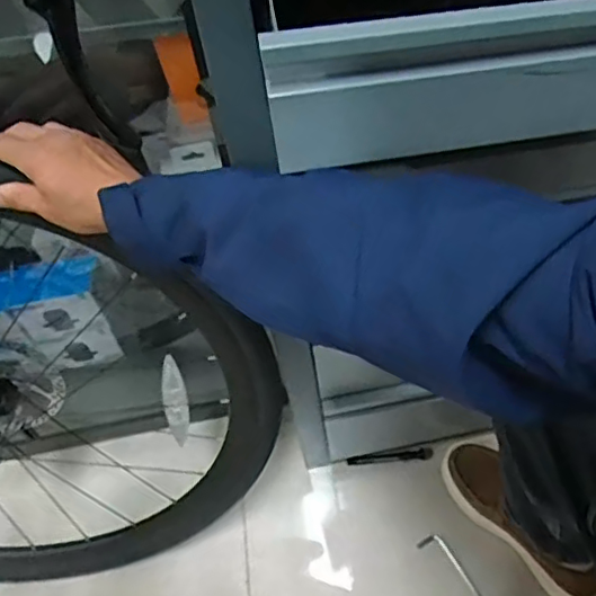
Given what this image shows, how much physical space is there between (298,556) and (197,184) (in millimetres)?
718

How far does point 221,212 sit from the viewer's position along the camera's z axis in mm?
468

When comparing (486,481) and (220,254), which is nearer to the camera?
(220,254)

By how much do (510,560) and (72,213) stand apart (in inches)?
30.02

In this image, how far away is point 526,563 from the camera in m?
0.913

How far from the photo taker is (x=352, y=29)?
39.0 centimetres

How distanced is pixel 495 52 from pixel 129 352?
0.839 m

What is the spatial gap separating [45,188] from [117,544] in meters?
0.622

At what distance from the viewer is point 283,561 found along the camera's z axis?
1013mm

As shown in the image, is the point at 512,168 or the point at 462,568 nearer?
the point at 512,168

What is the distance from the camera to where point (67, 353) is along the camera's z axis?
1064 millimetres

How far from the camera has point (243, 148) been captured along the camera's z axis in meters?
0.528

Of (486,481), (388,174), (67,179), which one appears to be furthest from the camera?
(486,481)

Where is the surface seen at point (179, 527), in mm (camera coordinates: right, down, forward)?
(-164, 323, 976)

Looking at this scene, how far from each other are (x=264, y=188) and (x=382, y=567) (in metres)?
0.734

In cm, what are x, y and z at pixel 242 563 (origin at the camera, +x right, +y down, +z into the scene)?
(-7.4, 37.8, 97.7)

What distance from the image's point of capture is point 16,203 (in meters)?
0.586

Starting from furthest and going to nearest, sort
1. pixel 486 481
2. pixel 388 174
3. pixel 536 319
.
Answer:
pixel 486 481 > pixel 388 174 > pixel 536 319

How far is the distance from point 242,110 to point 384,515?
74.2cm

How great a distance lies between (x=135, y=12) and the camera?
67.2cm

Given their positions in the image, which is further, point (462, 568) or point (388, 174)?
point (462, 568)

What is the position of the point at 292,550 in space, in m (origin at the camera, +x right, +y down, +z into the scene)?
(-0.004, 0.382, 1.028)

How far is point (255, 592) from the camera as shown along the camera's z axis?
974mm
